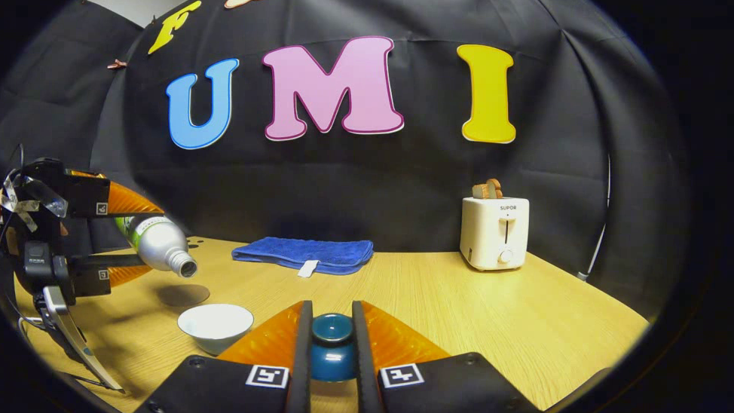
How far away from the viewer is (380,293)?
396 mm

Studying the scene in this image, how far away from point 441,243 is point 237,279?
516 mm

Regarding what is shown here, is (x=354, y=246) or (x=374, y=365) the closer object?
(x=374, y=365)

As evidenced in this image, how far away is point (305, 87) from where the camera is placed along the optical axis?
1.865ft

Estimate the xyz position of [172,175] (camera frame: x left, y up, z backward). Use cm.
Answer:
(73.6, 12.8, -69.5)

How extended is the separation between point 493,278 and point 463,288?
0.238 ft

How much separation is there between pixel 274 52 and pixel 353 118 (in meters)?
0.362

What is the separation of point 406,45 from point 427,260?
2.064ft

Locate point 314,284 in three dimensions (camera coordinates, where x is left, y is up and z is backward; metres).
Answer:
(0.098, -0.173, -0.440)

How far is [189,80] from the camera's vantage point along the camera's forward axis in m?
0.589

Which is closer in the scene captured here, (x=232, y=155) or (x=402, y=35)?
(x=402, y=35)

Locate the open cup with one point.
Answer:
[215, 323]

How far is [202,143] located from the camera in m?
0.645

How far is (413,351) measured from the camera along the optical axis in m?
0.086

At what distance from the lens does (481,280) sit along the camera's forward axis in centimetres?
39.8

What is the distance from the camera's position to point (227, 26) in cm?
53.7

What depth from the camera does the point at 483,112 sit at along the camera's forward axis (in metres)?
0.502

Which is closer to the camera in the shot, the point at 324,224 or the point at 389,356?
the point at 389,356

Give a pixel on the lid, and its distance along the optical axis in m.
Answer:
[331, 350], 0.099 m
